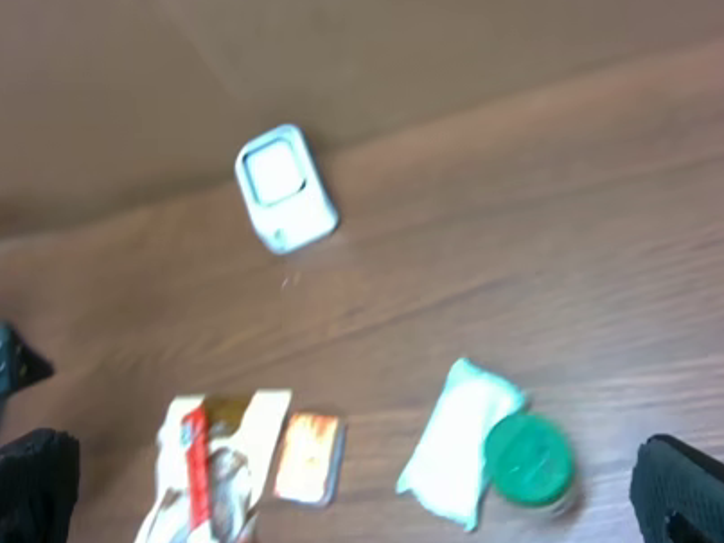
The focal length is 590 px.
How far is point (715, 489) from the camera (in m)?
0.074
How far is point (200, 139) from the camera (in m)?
0.802
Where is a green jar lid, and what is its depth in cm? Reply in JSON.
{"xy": [529, 455], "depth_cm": 42.9}
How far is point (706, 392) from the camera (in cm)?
47.8
